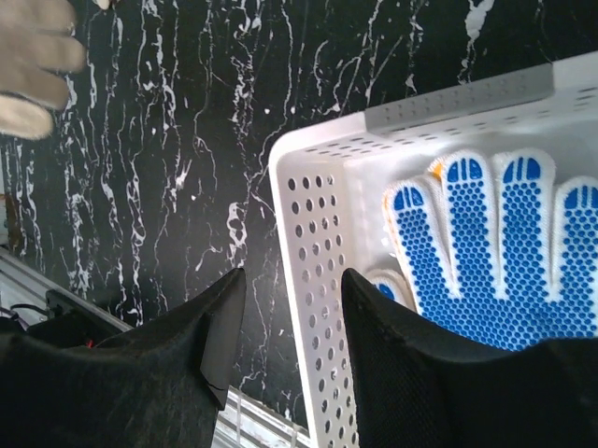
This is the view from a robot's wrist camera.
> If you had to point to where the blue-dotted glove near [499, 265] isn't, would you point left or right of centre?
left
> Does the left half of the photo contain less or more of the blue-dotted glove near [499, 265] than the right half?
less
